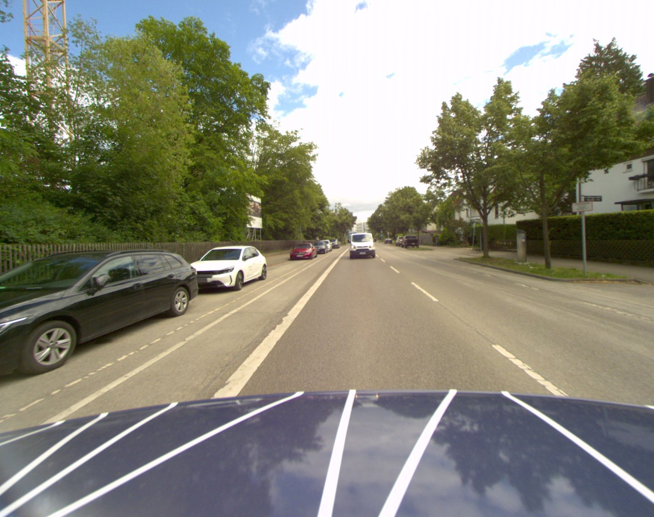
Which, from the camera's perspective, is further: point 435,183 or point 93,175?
point 435,183

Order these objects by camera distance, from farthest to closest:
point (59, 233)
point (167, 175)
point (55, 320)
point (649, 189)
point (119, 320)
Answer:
point (649, 189) > point (167, 175) > point (59, 233) > point (119, 320) > point (55, 320)

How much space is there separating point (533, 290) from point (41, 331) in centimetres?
1049

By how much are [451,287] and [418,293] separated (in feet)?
5.54

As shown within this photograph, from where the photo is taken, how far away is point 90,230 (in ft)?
36.6

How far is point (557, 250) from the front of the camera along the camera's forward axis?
15.9m

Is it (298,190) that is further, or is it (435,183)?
(298,190)

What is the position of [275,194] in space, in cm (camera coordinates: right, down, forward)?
(-568, -738, 3435)

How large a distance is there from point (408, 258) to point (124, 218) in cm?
1664

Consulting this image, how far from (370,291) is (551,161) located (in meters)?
8.02

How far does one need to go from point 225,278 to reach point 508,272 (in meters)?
11.2

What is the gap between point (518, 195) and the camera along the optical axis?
58.3 ft

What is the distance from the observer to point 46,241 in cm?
915

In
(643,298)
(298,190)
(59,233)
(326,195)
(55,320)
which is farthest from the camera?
(326,195)

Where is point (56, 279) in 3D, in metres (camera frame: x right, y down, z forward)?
(-4.82, 0.36, 5.88)

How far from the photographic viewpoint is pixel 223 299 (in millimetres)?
9361

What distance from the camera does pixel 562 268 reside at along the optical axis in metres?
12.5

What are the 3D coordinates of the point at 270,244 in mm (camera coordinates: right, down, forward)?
(-5189, -1373, 28760)

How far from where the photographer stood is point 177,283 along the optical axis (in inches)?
265

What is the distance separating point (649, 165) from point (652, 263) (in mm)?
9474

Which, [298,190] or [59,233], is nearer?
[59,233]

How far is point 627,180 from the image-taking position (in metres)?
16.5

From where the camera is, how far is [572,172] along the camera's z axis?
34.0 feet
